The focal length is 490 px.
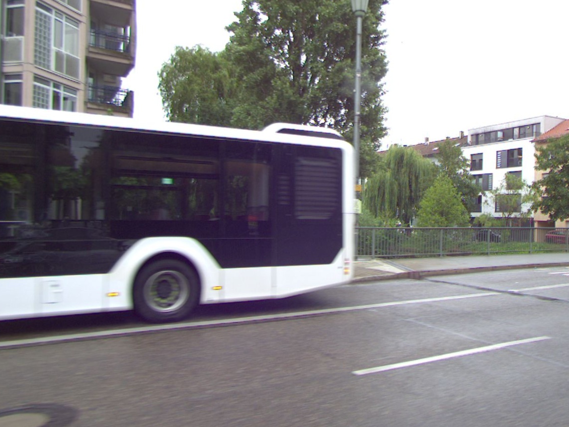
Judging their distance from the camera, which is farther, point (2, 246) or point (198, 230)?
point (198, 230)

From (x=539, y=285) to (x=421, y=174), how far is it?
48907 millimetres

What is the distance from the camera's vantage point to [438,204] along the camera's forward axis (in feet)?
154

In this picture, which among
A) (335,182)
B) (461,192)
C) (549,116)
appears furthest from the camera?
(549,116)

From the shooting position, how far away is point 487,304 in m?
7.91

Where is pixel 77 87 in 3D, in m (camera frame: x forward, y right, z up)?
(21.58, -8.65, 5.12)

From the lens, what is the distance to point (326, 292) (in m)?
9.10

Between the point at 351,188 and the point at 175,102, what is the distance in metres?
27.8

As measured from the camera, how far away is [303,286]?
27.2 ft

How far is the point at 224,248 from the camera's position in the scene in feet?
25.5

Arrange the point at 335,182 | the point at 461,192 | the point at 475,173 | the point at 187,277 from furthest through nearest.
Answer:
1. the point at 475,173
2. the point at 461,192
3. the point at 335,182
4. the point at 187,277

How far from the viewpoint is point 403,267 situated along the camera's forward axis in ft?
41.8

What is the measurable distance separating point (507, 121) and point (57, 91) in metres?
58.5

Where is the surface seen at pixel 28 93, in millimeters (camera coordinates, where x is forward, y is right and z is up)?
(19351, -9519, 4337)

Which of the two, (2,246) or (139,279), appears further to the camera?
(139,279)

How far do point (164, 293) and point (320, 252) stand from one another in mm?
2645

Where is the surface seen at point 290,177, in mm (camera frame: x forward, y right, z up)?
(8410, 124, 596)

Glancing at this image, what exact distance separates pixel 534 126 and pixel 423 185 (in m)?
17.3

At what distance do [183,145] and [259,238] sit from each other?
1870 mm

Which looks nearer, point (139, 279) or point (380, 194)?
point (139, 279)

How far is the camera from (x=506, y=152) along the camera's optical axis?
62.0m

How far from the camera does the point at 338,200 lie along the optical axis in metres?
8.72

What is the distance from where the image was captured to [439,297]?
28.6ft
